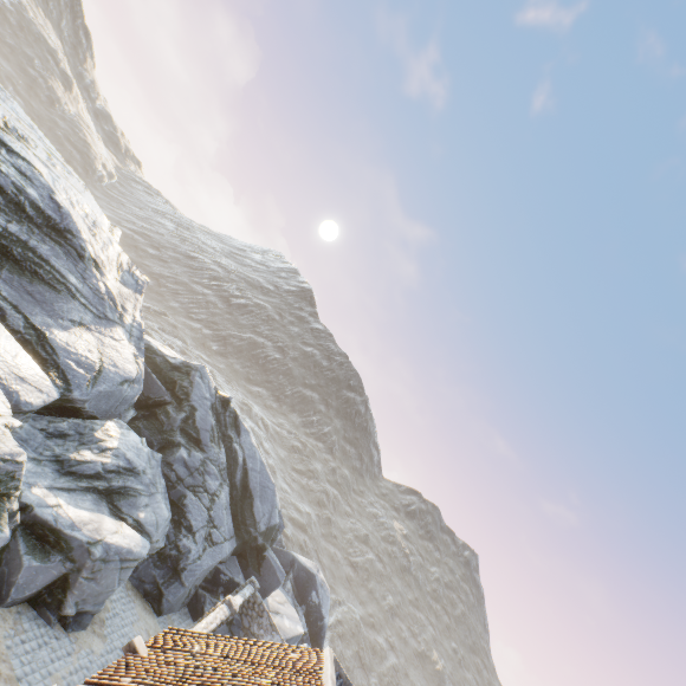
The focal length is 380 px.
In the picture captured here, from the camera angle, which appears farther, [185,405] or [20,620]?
[185,405]

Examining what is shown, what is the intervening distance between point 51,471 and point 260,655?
8.70 metres

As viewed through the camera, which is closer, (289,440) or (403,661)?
(403,661)

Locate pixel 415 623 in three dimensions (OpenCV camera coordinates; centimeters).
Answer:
(1370, 5346, 6926)

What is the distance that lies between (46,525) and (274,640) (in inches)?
566

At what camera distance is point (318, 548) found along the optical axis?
5540 centimetres

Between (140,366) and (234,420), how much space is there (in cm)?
910

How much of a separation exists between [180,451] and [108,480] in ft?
19.2

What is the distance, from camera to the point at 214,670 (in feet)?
24.9

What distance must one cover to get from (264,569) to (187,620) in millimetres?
5084

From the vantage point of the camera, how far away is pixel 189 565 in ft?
56.3

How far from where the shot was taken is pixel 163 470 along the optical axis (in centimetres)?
1849

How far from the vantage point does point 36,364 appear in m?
11.6

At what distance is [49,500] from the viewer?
36.8ft

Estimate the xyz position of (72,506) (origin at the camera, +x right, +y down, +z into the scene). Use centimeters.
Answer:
(-835, 510, 1171)

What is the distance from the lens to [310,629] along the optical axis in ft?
88.5

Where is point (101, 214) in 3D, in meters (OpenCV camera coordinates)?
(-11.58, -6.06, 18.70)

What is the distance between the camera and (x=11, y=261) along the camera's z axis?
1302cm

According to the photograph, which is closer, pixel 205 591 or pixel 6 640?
pixel 6 640

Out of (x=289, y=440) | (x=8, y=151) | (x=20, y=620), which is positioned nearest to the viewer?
(x=20, y=620)

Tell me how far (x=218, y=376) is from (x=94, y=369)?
59.9 meters

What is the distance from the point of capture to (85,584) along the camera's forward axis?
11191 mm

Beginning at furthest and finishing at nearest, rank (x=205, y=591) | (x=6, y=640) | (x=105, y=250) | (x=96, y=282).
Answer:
1. (x=205, y=591)
2. (x=105, y=250)
3. (x=96, y=282)
4. (x=6, y=640)
